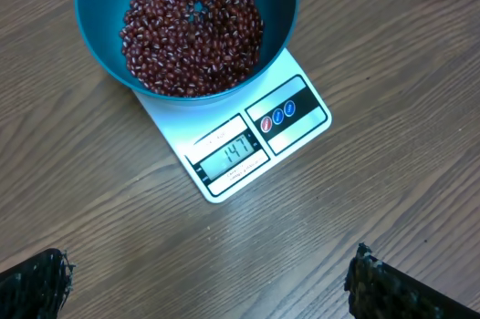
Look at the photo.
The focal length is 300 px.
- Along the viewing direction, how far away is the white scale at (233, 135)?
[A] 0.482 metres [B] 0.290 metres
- [B]
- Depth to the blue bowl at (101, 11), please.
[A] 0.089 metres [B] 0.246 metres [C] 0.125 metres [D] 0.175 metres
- [B]
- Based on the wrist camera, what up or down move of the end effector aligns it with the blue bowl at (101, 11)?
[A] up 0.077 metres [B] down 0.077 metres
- [A]
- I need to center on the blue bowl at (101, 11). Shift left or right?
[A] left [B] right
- [A]
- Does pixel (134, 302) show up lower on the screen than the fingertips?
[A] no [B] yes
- [B]
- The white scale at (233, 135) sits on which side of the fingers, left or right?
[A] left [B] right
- [B]
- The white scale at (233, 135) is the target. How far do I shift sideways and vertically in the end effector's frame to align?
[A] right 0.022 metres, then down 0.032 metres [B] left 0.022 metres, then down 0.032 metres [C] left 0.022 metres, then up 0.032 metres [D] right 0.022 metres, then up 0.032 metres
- [A]
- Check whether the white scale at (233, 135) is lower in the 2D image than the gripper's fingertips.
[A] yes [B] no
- [B]
